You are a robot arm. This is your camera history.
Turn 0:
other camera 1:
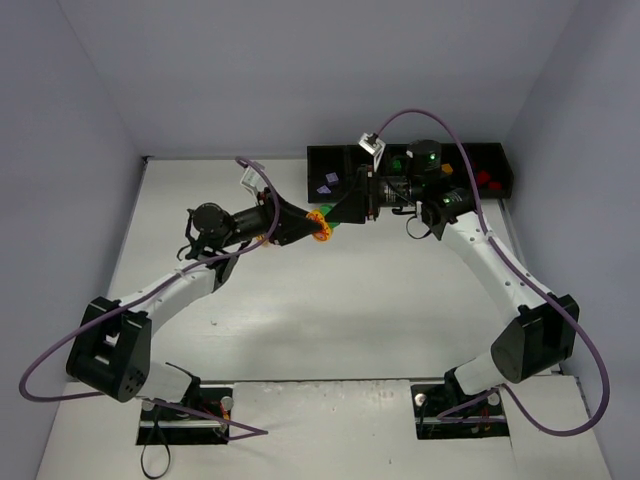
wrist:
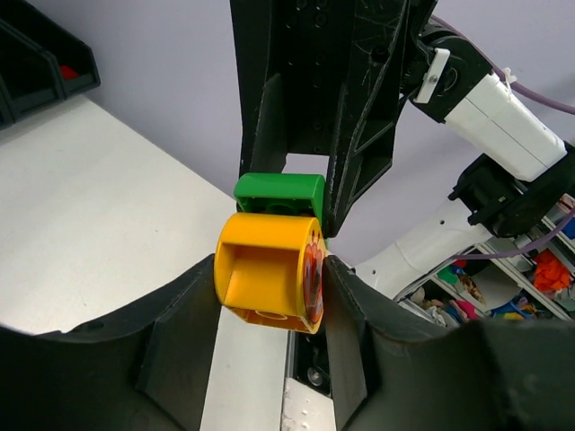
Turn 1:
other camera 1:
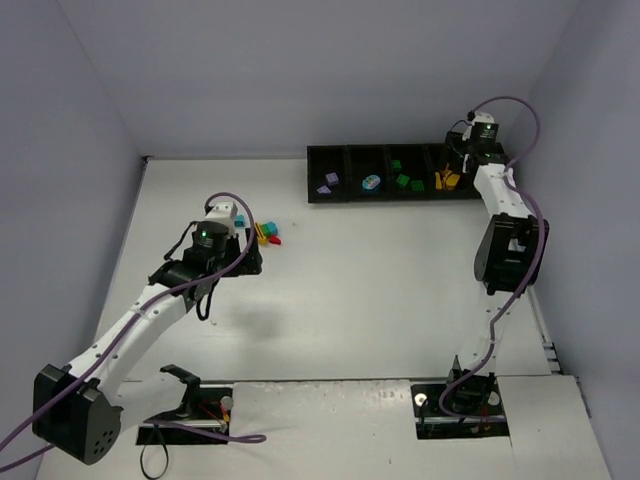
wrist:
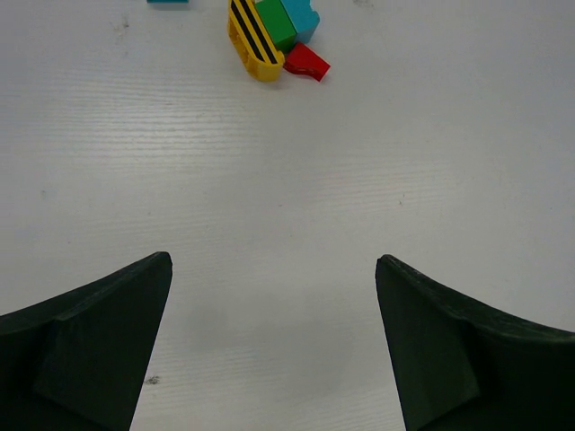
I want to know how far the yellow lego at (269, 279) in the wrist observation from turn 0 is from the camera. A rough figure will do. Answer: 12 centimeters
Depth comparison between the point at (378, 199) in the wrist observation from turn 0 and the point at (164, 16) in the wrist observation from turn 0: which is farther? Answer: the point at (378, 199) in the wrist observation from turn 0
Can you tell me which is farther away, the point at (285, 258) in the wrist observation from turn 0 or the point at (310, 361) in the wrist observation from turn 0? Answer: the point at (310, 361) in the wrist observation from turn 0
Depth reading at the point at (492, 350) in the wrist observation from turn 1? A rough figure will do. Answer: 7 centimeters
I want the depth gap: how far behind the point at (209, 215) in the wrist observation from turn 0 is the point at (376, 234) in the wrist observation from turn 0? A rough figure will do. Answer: 18 centimeters
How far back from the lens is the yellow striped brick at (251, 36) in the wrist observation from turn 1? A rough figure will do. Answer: 25 centimeters
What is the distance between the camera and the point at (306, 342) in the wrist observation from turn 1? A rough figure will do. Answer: 29 centimeters
